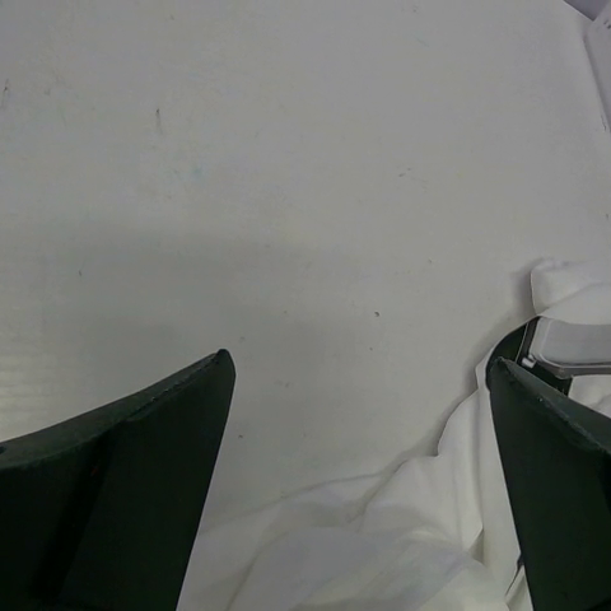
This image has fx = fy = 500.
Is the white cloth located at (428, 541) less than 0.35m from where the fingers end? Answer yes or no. Yes
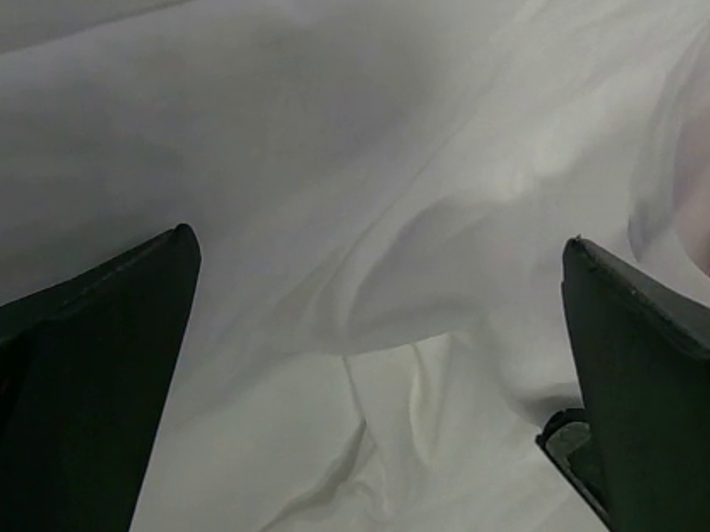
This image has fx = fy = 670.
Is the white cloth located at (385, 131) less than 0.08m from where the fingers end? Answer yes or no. Yes
